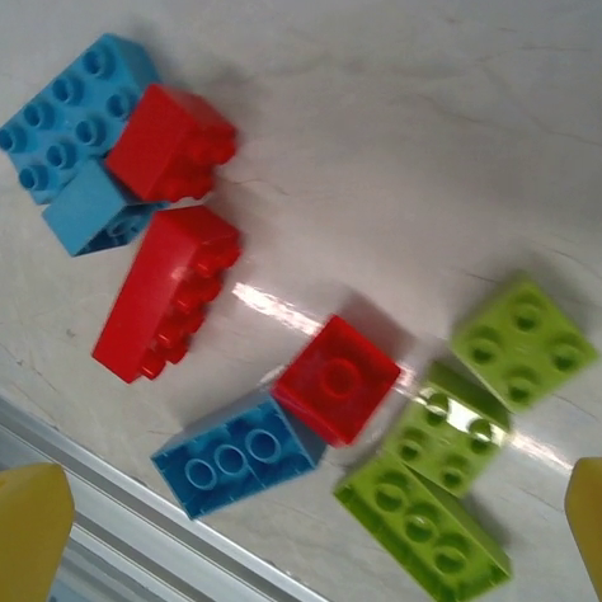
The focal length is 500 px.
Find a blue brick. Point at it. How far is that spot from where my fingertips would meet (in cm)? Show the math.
Where the fingertips would meet: at (317, 487), depth ≈ 9.3 cm
Blue brick: at (70, 125), depth ≈ 17.7 cm
Forward = object depth - fingertip depth = 17.7 - 9.3 = 8.4 cm
Right of the fingertips ≈ -8.7 cm
Down from the fingertips ≈ -9.7 cm
Total distance = √(forward² + right² + down²) = √(8.4² + (-8.7)² + (-9.7)²) = 15.5 cm
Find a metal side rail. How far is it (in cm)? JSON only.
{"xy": [135, 548], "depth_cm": 24.8}
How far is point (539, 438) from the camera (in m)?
0.175
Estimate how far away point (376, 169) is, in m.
0.169
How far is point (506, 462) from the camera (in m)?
0.180
